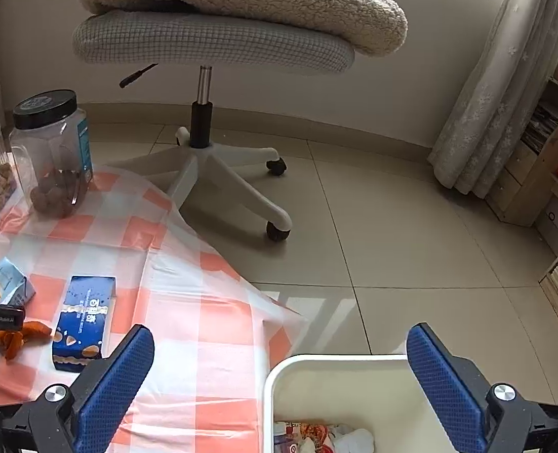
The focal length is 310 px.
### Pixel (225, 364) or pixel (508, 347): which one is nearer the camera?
Pixel (225, 364)

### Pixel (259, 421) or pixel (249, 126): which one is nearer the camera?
Pixel (259, 421)

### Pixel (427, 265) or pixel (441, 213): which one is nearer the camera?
Pixel (427, 265)

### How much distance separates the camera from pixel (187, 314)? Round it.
Around 31 cm

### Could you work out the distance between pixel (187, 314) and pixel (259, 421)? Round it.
Around 13 cm

